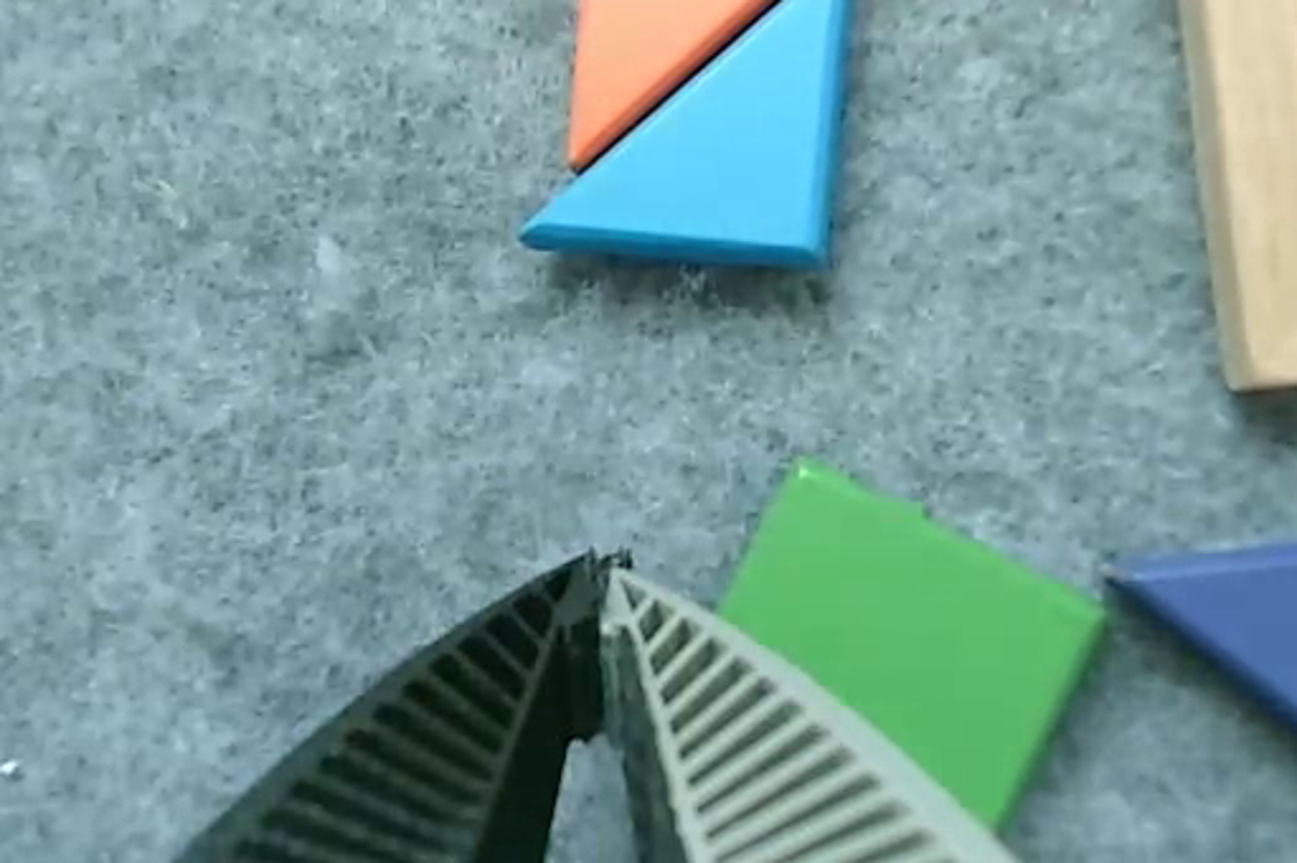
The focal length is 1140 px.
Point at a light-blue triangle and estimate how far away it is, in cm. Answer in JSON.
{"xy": [719, 178], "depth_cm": 12.5}
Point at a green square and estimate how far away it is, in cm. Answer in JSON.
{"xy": [955, 648], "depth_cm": 11.8}
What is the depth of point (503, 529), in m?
0.136
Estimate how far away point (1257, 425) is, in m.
0.122
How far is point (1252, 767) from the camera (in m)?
0.120
